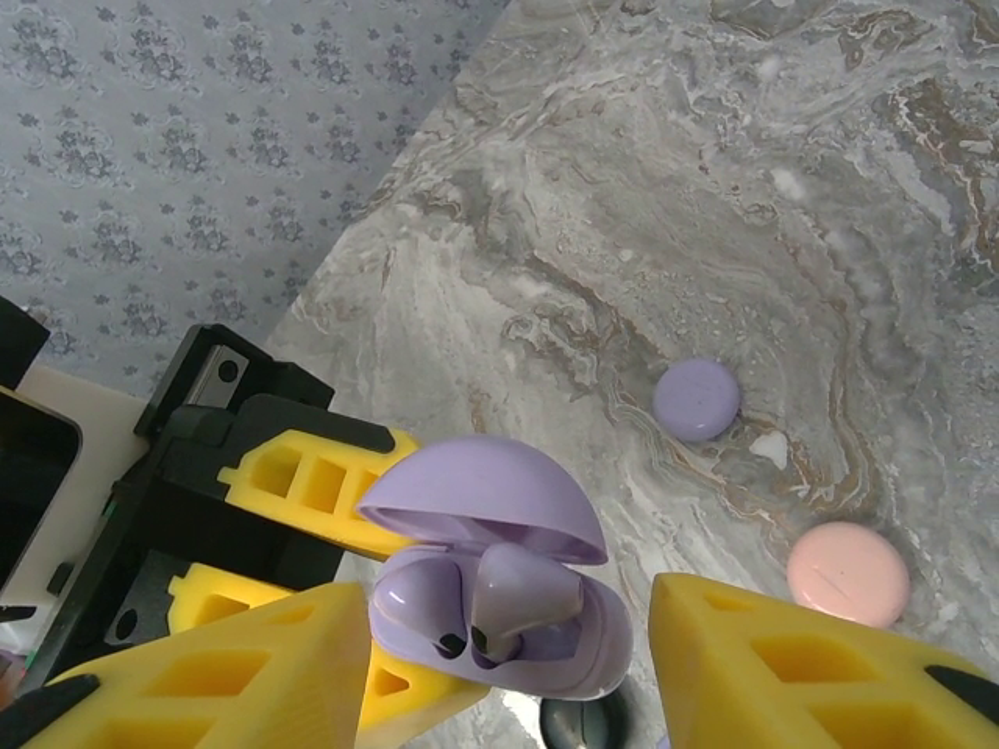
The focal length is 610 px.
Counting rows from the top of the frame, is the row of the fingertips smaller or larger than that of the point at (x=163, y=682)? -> The row number is smaller for the fingertips.
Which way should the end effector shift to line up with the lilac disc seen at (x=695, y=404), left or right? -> From what I can see, right.
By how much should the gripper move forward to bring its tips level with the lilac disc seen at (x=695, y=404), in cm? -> The lilac disc seen at (x=695, y=404) is 23.5 cm ahead.
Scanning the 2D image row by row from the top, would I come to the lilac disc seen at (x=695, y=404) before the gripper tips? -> Yes.
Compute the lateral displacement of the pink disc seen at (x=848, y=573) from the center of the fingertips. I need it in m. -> It's 0.154 m to the right.
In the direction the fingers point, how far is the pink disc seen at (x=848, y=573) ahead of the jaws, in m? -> 0.136 m along the approach axis.
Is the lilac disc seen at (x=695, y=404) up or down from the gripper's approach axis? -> In the tool frame, pointing straight at the lilac disc seen at (x=695, y=404) requires the gripper to move down.
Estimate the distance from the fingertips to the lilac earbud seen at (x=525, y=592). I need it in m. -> 0.005 m in a straight line.
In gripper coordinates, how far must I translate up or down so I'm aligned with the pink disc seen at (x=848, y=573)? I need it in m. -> In the end effector's frame, the vertical correction needed to align with the pink disc seen at (x=848, y=573) is 0.127 m down.
